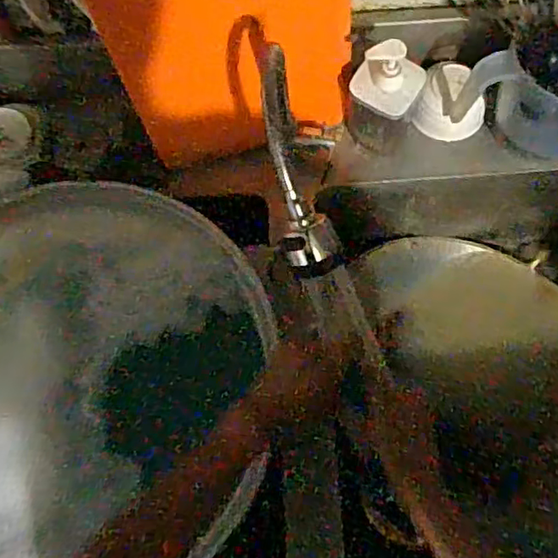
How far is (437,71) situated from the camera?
28.40 inches

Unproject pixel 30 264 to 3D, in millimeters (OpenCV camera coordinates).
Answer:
(-290, -21, 707)

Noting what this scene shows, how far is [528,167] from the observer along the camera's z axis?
0.763 meters

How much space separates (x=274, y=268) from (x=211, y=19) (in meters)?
0.291

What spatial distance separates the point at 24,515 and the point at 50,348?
168 millimetres

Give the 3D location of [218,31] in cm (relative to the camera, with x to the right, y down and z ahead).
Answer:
(-6.6, -27.3, 62.3)

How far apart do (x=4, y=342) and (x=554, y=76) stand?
26.51 inches

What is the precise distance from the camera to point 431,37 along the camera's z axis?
717 millimetres

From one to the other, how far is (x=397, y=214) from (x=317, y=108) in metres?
0.208

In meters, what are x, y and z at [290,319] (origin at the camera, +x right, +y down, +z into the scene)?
(0.015, 0.046, 0.714)

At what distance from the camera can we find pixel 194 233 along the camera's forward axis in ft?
2.310

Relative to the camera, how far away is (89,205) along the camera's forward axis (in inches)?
28.10

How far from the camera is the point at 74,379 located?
2.249 ft

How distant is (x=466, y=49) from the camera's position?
0.715m

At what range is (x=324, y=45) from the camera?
2.145 feet

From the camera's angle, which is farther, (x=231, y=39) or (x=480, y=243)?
(x=480, y=243)

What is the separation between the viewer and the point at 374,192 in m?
0.797

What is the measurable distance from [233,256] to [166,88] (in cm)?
20.8

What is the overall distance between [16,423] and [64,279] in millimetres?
161
